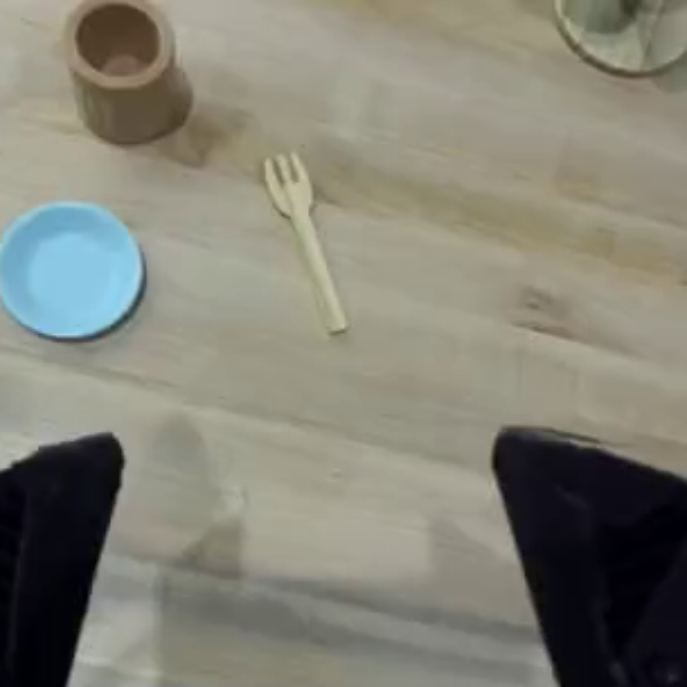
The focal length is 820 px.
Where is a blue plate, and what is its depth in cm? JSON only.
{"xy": [68, 255], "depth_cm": 45.8}
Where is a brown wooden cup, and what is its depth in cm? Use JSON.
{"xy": [134, 88], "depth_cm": 43.1}
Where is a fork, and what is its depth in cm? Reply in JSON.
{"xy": [287, 179], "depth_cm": 48.5}
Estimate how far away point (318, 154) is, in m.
0.497
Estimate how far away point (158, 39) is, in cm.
44.0
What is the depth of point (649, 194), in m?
0.522
